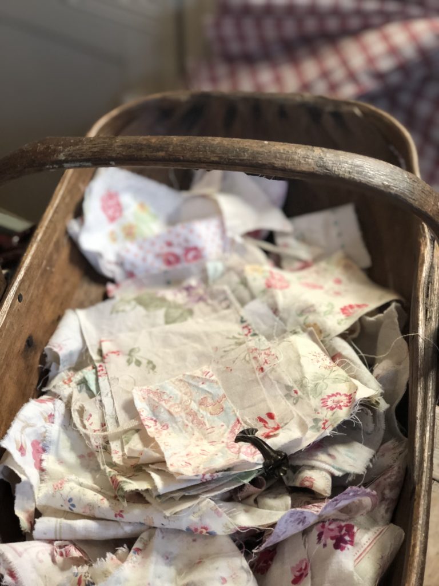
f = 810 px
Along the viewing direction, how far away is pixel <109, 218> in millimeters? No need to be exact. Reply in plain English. Looking through the camera, pixel <109, 218> is about 761 millimeters away.
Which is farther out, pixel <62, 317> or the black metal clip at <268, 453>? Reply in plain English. Ranking pixel <62, 317> and the black metal clip at <268, 453> by depth, the farther comes out as pixel <62, 317>.
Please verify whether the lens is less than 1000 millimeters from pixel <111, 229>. Yes.
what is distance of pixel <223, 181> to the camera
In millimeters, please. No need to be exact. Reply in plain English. The camera is separated from pixel <223, 181> by 837 millimeters.
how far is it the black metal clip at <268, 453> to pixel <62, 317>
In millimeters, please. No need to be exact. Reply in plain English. Going straight from the black metal clip at <268, 453> to pixel <62, 317> covers 232 millimeters.
